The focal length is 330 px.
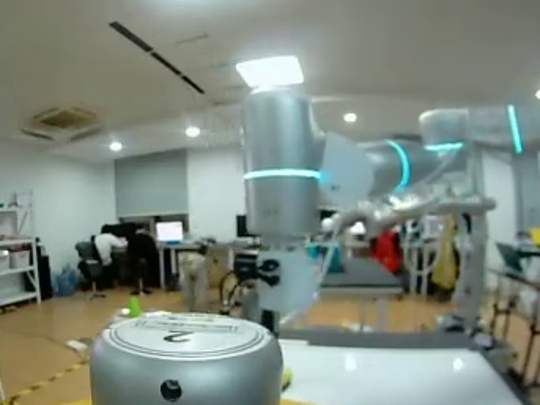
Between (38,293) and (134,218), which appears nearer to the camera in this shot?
(38,293)

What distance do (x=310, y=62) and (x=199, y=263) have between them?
254.9cm

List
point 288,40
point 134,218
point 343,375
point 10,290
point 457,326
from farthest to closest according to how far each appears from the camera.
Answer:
point 134,218 → point 10,290 → point 288,40 → point 457,326 → point 343,375

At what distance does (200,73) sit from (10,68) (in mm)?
1894

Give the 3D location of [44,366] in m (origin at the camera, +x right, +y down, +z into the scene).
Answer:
(-1.677, 1.221, 1.879)

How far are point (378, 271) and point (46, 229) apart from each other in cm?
474.7

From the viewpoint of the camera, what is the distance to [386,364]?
23.89 inches

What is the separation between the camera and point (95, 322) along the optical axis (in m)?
3.125

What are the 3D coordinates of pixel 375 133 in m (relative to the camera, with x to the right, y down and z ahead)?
(1.705, -1.127, 5.086)

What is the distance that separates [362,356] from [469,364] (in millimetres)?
255

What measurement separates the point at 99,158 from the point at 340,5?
473.2 centimetres

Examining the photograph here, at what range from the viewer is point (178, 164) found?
5.279m

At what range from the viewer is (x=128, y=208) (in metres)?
5.342

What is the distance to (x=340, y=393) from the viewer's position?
1.641 ft

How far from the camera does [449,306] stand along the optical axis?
3646 millimetres

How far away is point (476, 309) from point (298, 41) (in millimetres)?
2552

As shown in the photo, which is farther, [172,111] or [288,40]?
[172,111]

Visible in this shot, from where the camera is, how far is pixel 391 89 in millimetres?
3720

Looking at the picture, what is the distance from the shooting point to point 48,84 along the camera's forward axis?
2.720m

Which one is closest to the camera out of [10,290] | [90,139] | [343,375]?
[343,375]

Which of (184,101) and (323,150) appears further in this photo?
(184,101)

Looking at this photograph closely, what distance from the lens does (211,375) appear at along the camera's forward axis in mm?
63

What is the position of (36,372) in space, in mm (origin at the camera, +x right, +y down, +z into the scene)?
(-1664, 1217, 1756)
